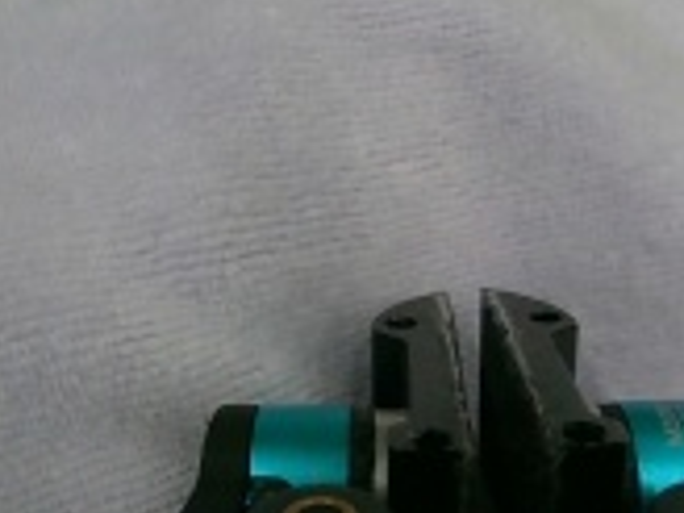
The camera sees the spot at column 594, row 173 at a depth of five inches.
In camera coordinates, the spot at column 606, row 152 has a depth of five inches.
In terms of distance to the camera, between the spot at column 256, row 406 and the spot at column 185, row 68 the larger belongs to the spot at column 185, row 68.
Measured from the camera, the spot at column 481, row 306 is four inches away.
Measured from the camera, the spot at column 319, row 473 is three inches away.
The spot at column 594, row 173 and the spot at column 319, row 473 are three inches apart.
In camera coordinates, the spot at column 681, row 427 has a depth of three inches.
